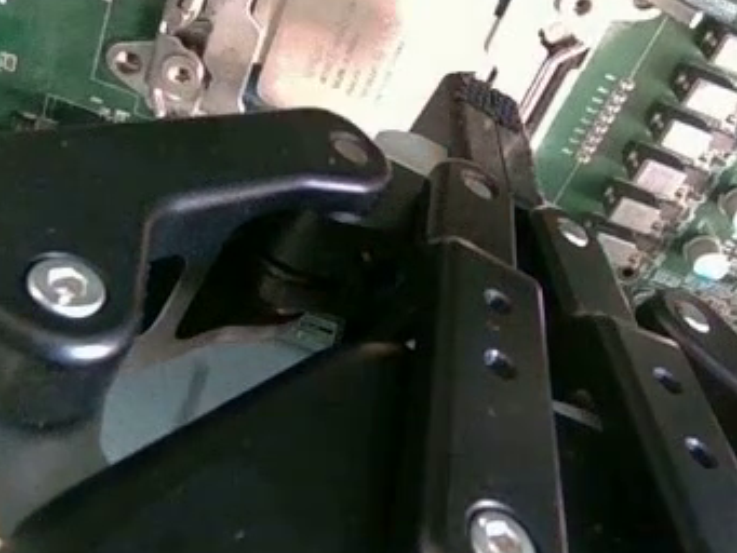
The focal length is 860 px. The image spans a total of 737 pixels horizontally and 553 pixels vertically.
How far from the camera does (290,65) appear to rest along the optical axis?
172 mm

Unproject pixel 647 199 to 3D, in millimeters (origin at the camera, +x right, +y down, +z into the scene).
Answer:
(62, -17, 188)

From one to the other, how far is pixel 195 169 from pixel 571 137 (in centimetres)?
11.2

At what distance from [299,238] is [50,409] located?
0.044 m

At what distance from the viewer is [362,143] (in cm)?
11.9

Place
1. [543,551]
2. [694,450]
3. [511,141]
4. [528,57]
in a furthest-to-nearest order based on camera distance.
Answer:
[528,57], [511,141], [694,450], [543,551]

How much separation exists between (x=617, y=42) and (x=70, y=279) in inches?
5.23

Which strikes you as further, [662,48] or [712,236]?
[712,236]

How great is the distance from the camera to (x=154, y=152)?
0.315 feet

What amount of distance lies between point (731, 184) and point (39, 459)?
0.541 feet

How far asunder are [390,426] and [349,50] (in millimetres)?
105

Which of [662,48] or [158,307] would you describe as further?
[662,48]

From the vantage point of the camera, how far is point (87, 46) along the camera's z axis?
18.3 centimetres

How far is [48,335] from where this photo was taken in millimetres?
70

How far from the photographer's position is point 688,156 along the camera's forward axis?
0.179 metres

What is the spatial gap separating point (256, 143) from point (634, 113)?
0.105 metres

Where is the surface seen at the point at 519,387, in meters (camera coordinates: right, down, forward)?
(0.015, 0.011, 0.084)

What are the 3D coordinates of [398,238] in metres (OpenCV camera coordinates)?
(0.004, -0.005, 0.116)

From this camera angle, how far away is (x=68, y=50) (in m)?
0.184

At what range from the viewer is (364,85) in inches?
6.82

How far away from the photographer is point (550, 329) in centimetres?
11.1

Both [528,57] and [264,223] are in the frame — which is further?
[528,57]

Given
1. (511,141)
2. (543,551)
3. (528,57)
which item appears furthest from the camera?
(528,57)
